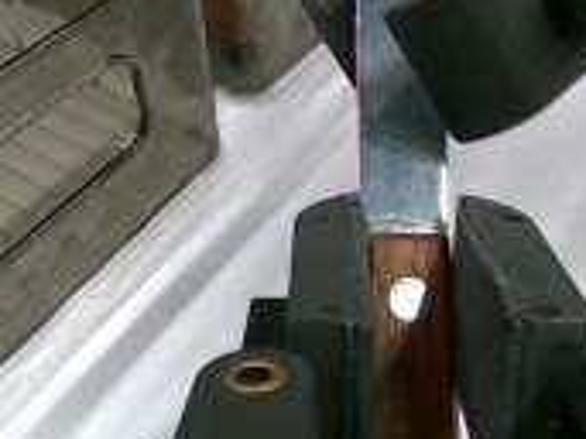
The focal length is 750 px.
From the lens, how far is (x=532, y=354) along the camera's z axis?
0.238 ft

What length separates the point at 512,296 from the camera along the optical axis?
2.99 inches

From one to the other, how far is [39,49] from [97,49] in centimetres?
1.7

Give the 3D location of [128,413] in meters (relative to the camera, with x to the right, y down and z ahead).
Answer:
(-0.042, 0.049, 0.194)

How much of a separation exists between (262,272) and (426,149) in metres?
0.131

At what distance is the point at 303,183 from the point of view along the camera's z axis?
0.811ft

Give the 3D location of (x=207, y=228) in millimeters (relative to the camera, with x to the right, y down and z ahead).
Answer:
(-26, 3, 235)

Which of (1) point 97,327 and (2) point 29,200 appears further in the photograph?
(2) point 29,200

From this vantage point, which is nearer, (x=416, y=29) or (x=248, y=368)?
(x=248, y=368)

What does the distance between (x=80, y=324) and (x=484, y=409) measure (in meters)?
0.154

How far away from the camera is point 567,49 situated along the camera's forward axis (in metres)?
0.102

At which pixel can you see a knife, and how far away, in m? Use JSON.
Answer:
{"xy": [409, 317], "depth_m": 0.091}

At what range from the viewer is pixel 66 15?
27.1 cm

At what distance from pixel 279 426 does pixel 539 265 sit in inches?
1.46

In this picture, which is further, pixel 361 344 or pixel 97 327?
pixel 97 327

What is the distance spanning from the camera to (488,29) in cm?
9.4

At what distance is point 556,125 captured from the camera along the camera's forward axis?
0.263 meters

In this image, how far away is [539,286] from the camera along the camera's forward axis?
0.078m
